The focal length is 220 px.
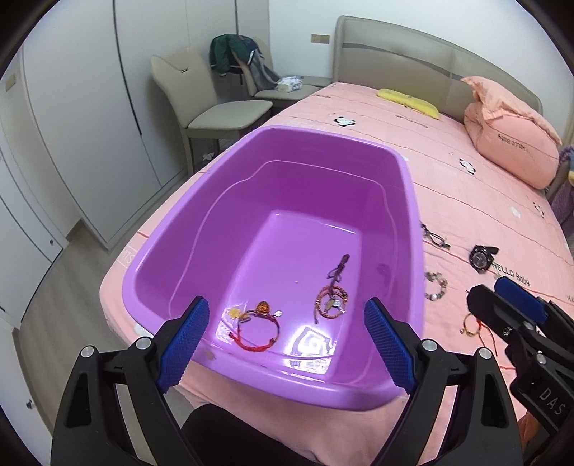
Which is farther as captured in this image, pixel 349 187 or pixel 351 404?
pixel 349 187

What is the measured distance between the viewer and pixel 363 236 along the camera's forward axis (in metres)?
0.416

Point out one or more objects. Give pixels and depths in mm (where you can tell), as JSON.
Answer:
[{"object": "coiled beaded bracelet", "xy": [332, 299]}, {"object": "green jacket", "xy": [233, 52]}, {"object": "purple plastic tub", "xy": [409, 201], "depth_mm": 226}]

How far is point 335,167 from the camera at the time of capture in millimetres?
367

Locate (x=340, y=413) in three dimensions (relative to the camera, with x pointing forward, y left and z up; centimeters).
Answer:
(23.0, -7.3, -24.1)

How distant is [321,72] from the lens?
1.571 m

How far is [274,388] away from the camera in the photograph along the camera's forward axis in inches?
4.42

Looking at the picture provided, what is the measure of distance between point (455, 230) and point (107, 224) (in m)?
1.543

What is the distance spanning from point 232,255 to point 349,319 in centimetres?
21.2

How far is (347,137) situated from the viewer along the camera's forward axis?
326 mm

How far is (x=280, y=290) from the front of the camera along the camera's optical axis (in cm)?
35.6

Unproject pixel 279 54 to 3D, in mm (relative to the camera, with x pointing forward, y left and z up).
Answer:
(1572, 82, 1801)

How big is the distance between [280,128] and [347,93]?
120.5 centimetres

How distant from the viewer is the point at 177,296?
224 millimetres

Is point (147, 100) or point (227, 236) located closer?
point (227, 236)

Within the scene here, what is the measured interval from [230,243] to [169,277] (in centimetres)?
13.6

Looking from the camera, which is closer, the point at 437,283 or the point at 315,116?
the point at 437,283

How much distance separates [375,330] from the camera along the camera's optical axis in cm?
9.6
